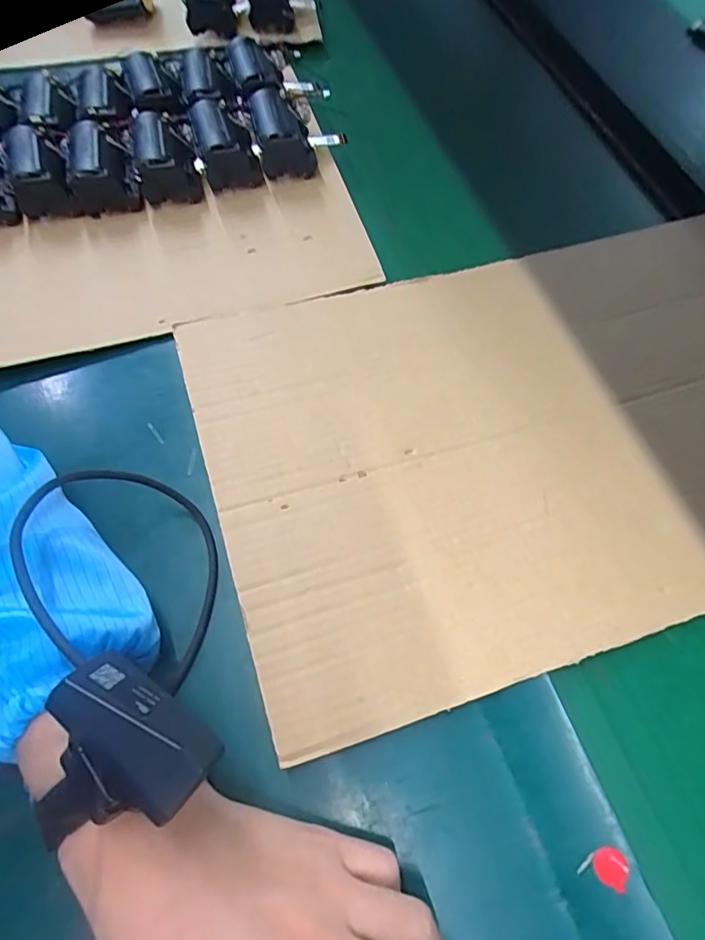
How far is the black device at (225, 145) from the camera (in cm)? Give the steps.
Endpoints: (208, 98), (240, 189)
Real size ≈ 8.3 cm
Apparent size = sqrt((240 - 208)^2 + (189 - 98)^2) = 96 px
Focal length ≈ 540 px
Distance = focal length * real size / apparent size = 540 * 8.3 / 96 = 46.7 cm
